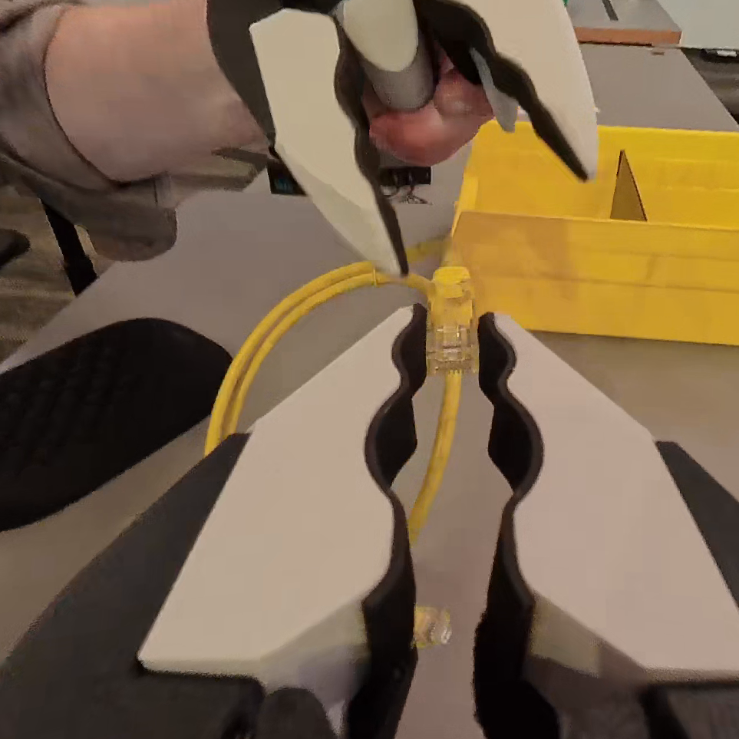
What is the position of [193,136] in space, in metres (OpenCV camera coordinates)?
(-0.095, -0.130, 0.366)

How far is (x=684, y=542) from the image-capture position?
7.3cm

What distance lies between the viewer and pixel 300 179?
0.188m

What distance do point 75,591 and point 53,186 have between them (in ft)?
1.312

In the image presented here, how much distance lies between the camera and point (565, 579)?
0.070 metres

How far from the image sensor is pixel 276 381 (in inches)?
17.70

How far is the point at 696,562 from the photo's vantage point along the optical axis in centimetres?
7.0

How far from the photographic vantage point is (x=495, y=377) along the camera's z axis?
0.384 feet

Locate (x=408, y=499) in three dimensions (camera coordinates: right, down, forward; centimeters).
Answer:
(2.5, 7.5, 35.2)

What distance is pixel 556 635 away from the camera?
6.5 centimetres

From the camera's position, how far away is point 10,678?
0.067m

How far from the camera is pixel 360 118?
0.664ft

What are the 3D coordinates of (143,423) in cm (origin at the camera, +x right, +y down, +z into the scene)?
(-13.4, 3.4, 39.8)

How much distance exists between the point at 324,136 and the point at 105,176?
270mm
